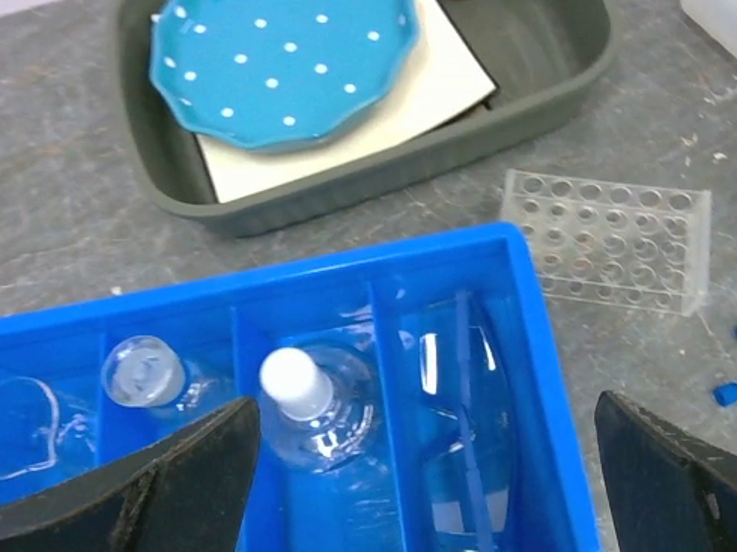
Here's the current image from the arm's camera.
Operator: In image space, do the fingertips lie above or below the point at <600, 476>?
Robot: above
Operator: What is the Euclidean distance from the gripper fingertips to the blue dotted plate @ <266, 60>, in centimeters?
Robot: 37.7 centimeters
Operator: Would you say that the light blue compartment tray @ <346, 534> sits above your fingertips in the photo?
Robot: no
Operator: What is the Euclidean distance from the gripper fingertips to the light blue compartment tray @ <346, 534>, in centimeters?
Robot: 23.4 centimeters
